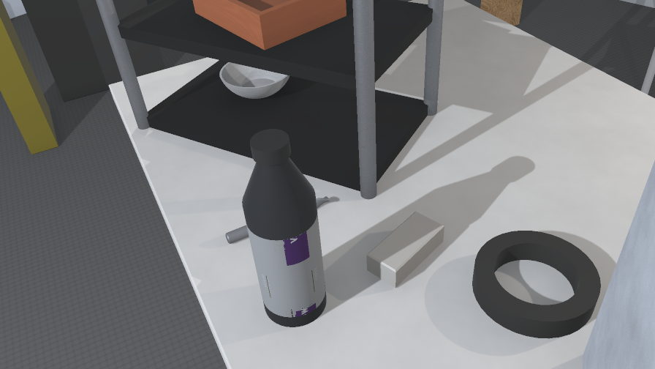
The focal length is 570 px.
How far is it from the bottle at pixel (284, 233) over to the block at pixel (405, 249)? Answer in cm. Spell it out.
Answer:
sixteen centimetres
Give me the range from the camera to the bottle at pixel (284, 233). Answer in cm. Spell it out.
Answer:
forty-six centimetres
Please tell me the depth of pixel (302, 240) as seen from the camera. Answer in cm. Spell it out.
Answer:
forty-seven centimetres
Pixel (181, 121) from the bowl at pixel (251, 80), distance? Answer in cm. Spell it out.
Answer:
thirteen centimetres
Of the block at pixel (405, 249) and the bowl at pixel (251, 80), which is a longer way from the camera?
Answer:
the bowl
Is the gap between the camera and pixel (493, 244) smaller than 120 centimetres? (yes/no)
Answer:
yes
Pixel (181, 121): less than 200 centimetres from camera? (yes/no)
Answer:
yes
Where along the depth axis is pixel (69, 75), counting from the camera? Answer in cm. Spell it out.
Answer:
two hundred forty-nine centimetres
